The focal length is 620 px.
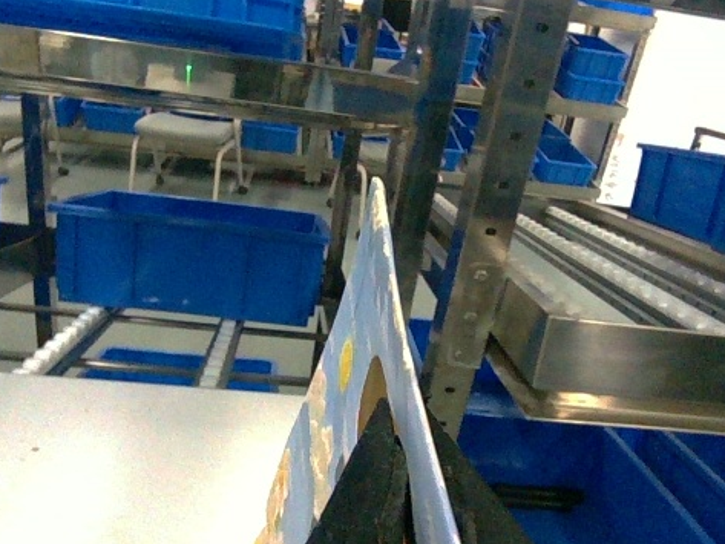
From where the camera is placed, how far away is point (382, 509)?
73 mm

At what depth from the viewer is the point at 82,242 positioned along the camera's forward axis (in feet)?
3.373

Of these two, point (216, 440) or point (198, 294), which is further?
point (198, 294)

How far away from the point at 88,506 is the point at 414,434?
495mm

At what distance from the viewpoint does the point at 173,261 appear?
1050mm

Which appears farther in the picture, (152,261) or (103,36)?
(152,261)

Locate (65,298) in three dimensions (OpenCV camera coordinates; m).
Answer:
(-0.514, 0.046, 1.046)

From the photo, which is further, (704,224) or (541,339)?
(704,224)

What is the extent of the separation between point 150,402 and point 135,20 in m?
0.364

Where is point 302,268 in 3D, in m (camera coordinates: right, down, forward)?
(-0.106, -0.004, 1.081)

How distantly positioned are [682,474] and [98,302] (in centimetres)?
111.5

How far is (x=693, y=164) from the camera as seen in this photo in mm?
1259

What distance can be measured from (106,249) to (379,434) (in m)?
1.047

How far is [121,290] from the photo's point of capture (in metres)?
1.055

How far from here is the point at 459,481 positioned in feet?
0.252

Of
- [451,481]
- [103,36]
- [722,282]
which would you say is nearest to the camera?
[451,481]

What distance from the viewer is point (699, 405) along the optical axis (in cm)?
58.9

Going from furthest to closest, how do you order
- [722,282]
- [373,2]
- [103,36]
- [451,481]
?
[373,2]
[722,282]
[103,36]
[451,481]

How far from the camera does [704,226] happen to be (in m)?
1.218

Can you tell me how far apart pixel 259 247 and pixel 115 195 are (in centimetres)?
39.1

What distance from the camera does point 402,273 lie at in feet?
2.080

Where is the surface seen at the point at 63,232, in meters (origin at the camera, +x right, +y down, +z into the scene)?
(-0.506, -0.067, 1.024)

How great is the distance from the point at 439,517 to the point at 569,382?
0.526 m
